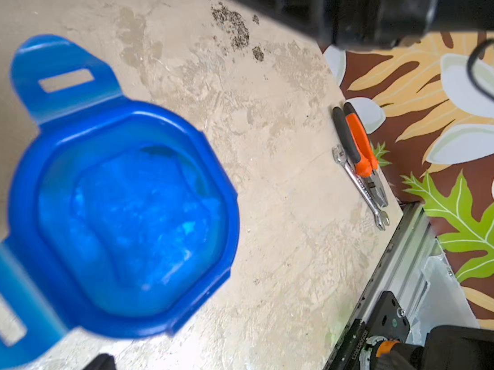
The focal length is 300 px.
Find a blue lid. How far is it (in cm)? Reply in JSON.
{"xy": [114, 256], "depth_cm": 10.6}
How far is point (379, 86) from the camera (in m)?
0.520
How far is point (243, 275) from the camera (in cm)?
31.0
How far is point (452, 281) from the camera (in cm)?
58.0
